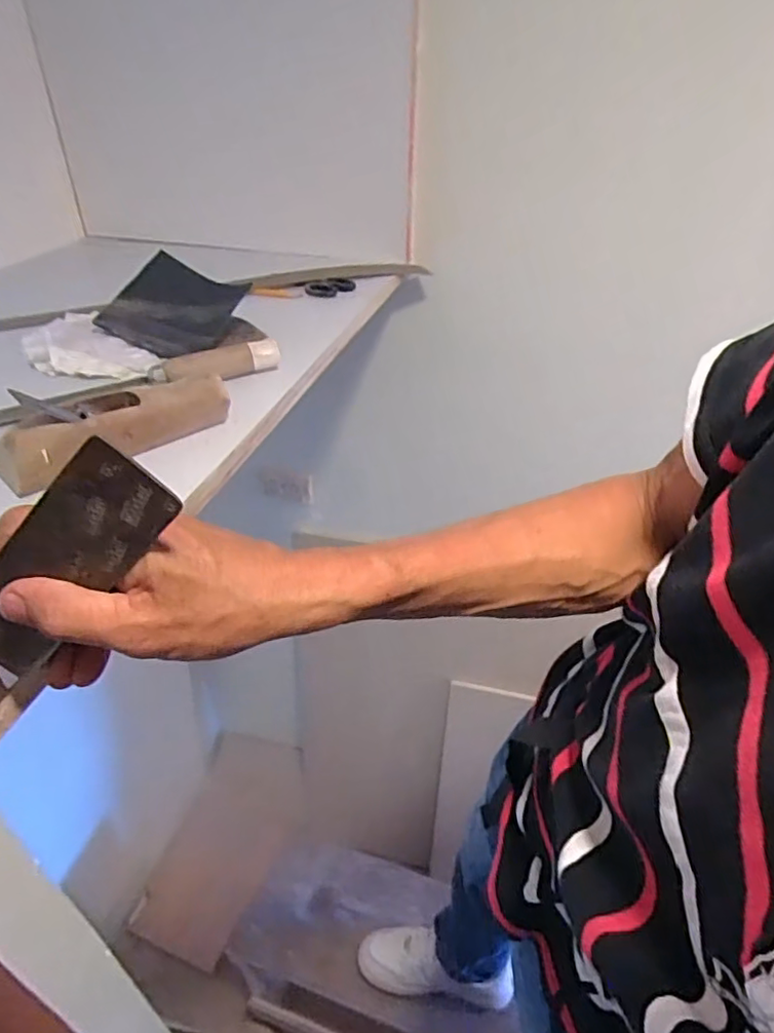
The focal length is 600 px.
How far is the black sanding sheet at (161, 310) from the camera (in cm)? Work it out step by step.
Edge pixels: (124, 287), (229, 332)
Actual size across the line of sight ≈ 11.8 cm
Size in pixels = √((229 - 124)² + (332 - 287)²) = 114 px
Depth = focal length · actual size / size in pixels = 600 · 11.8 / 114 = 62.1 cm
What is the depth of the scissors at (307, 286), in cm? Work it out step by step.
Edge pixels: (251, 287), (355, 287)
Actual size across the line of sight ≈ 13.5 cm
Size in pixels = 355 - 251 = 104 px
Depth = focal length · actual size / size in pixels = 600 · 13.5 / 104 = 77.9 cm
